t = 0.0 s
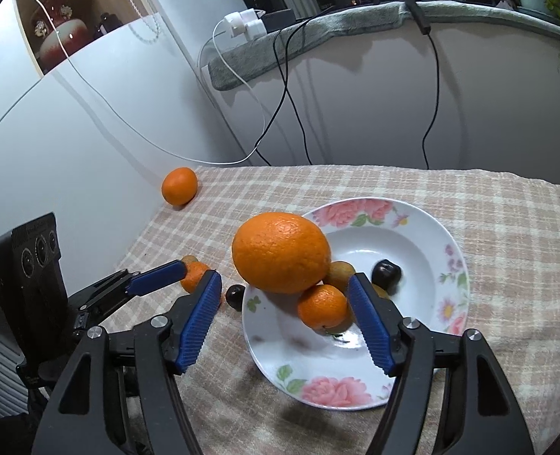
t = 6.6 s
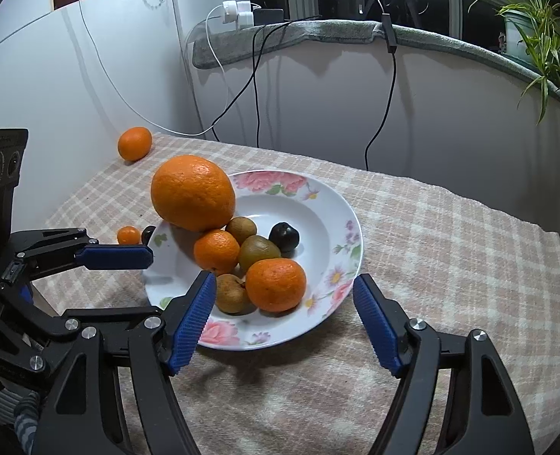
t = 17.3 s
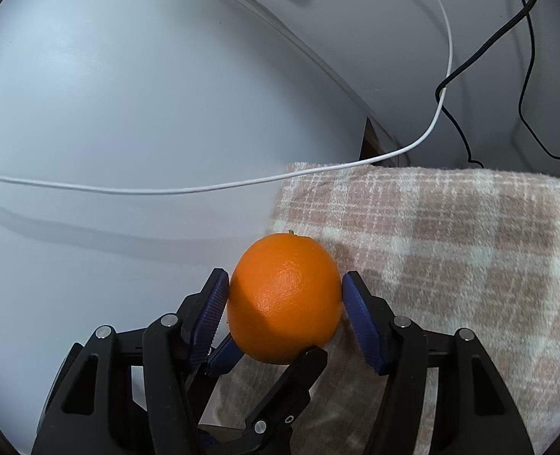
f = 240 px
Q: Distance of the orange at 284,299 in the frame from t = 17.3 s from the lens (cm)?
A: Somewhere near 10.1 cm.
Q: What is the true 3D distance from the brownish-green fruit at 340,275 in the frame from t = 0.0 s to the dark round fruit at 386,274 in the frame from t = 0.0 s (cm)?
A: About 3.7 cm apart.
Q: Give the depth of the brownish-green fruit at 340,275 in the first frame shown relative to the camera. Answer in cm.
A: Around 18.0 cm.
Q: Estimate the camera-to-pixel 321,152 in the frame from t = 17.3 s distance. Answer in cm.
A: Close to 24.8 cm.
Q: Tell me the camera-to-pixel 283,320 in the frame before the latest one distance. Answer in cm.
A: Maybe 14.4 cm.
